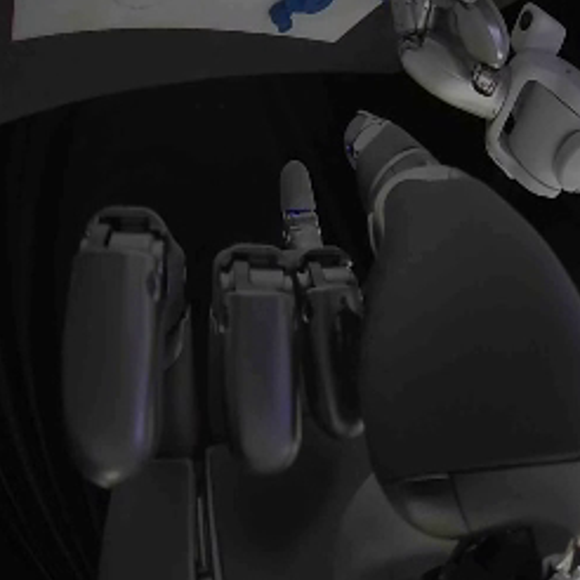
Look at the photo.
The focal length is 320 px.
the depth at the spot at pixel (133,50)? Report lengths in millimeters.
236 mm
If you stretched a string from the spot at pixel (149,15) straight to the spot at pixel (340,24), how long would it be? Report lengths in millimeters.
273 mm
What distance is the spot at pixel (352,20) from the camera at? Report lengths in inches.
14.1 in
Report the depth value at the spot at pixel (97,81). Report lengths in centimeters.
24.9 cm
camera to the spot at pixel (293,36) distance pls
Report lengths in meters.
0.353 m
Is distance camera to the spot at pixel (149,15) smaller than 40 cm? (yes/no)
yes
